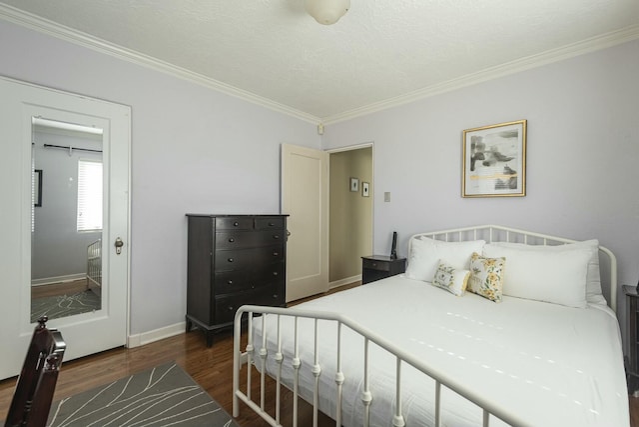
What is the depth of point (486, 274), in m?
2.248
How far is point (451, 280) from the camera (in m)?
2.373
